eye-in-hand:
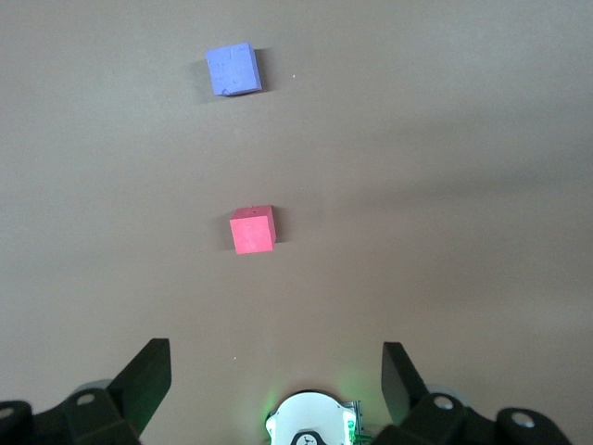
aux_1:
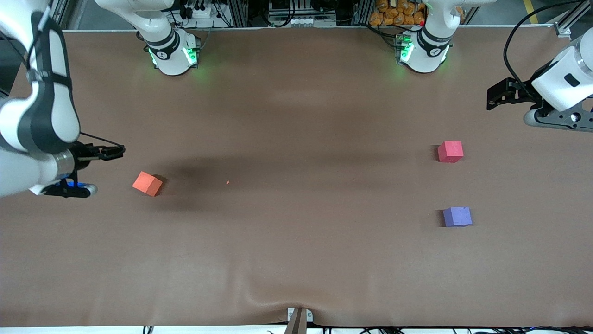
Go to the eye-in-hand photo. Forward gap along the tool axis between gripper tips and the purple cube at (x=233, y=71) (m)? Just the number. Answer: 0.349
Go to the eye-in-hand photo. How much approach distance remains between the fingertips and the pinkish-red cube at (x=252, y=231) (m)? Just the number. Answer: 0.403
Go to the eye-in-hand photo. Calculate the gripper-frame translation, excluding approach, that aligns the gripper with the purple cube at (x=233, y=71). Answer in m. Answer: left by 0.081, up by 0.246
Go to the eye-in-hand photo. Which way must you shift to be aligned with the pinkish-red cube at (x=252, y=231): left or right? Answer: left
